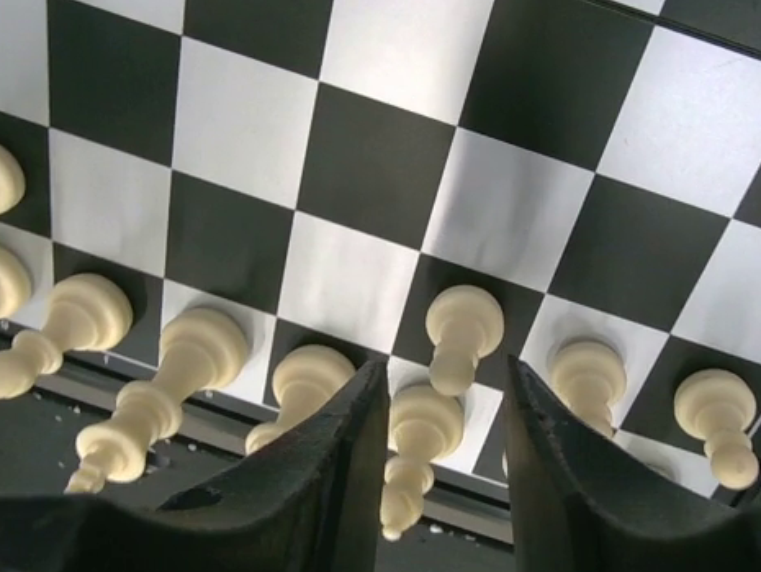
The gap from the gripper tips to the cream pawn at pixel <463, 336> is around 1.7 cm.
